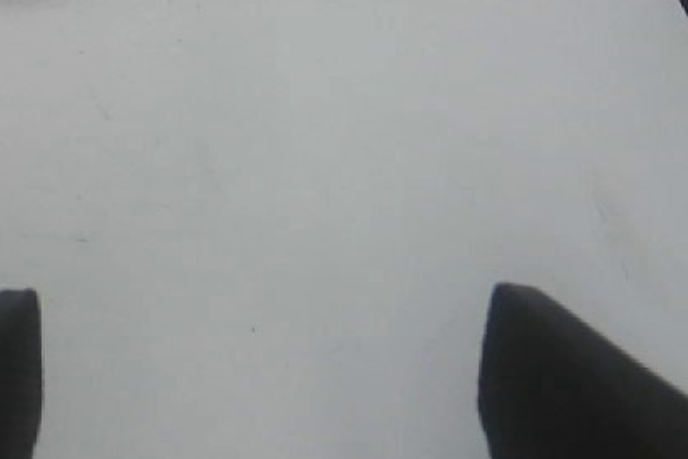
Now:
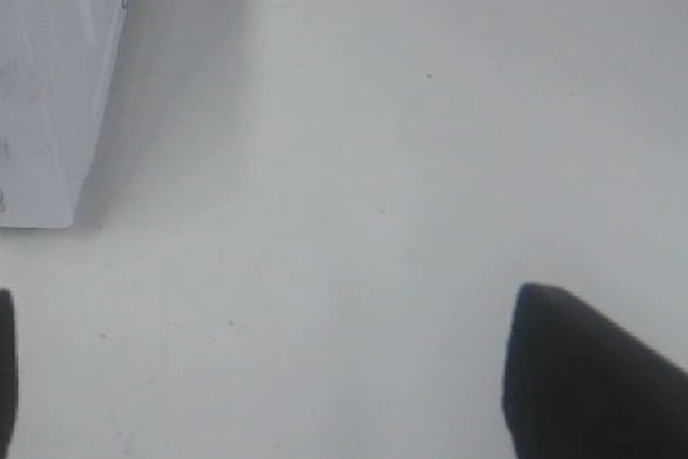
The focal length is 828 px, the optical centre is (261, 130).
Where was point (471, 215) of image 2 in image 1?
out of view
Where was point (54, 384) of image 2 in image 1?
[45, 83]
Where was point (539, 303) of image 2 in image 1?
on the gripper
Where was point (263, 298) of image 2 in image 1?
[204, 26]
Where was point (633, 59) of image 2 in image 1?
out of view
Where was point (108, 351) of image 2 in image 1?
[86, 62]
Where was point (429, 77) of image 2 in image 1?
out of view
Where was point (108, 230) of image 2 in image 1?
out of view
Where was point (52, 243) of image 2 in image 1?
out of view
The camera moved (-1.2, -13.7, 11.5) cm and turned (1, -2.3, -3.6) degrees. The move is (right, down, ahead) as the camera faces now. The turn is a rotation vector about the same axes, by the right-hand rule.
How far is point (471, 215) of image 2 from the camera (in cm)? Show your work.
In image 1: out of view, so can't triangulate
Depth by eye ≈ 43.3 cm
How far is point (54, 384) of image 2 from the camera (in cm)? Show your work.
In image 1: (45, 83)
Lens distortion: small
Corrected for the turn = (45, 83) rotated by (-1, 2.3, 3.6) degrees = (83, 86)
Disparity in y = 86 - 384 = -298 px
Pixels from centre = 86 - 130 = -44 px
Depth = (focal length · move down - pixels from centre · move ahead) / disparity = (828 · (-13.7) - (-44) · 11.5) / (-298) = (-11343.6 - (-506)) / (-298) = -10837.6 / (-298) = 36.4 cm
